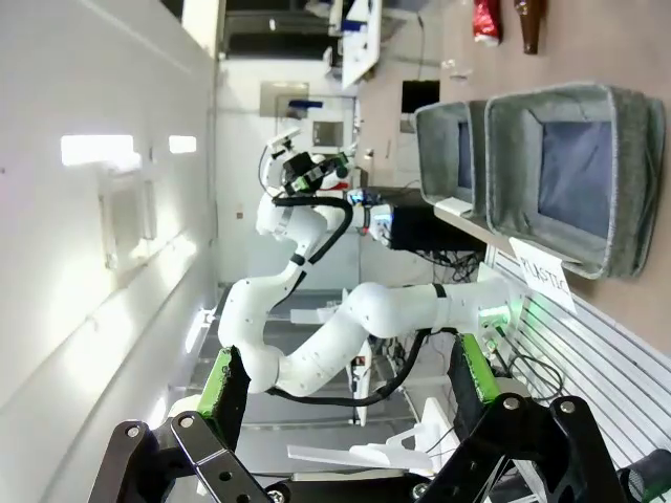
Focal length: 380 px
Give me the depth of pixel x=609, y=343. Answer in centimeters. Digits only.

55.1

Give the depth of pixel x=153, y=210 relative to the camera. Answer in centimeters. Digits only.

335.2

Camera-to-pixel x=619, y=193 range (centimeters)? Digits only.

31.4

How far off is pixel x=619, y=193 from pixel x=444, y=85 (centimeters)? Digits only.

75.6

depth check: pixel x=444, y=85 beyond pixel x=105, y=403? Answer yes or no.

no

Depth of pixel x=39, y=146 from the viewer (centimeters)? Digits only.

158.5

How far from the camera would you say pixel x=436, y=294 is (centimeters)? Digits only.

92.9

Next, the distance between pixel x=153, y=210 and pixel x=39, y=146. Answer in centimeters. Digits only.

177.7

